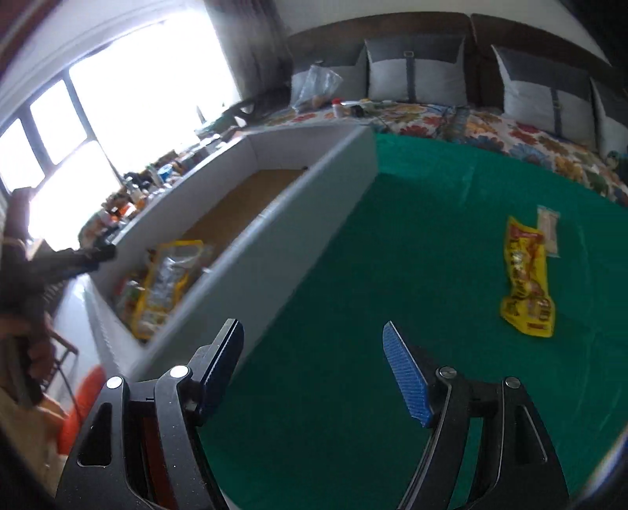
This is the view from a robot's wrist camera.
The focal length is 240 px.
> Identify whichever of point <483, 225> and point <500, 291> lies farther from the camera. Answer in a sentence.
Point <483, 225> is more distant.
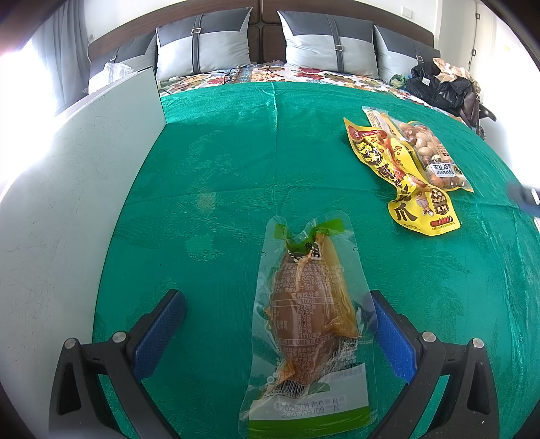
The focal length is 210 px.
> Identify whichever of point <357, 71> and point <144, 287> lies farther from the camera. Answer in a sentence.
Point <357, 71> is more distant.
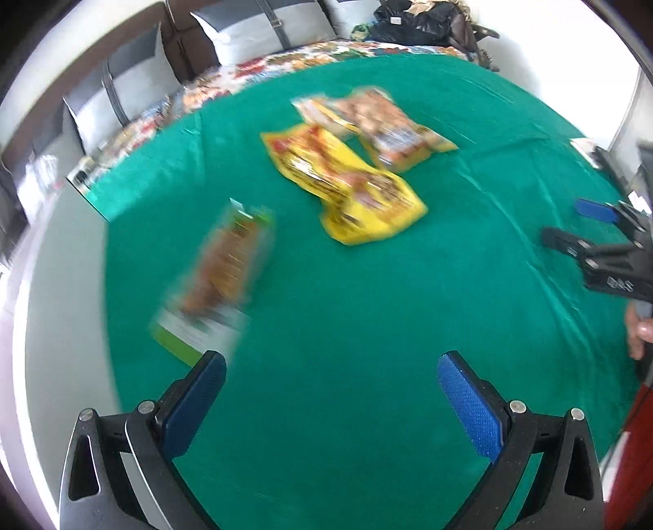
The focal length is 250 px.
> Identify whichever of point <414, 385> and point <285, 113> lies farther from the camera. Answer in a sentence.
Point <285, 113> is more distant.
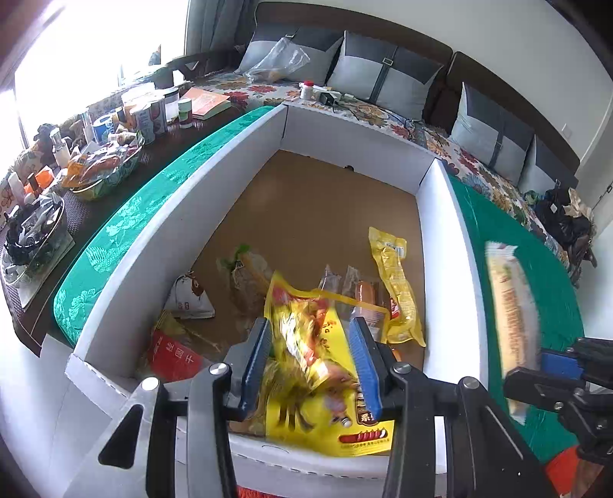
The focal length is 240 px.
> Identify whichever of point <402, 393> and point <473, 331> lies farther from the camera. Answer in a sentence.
Point <473, 331> is more distant.
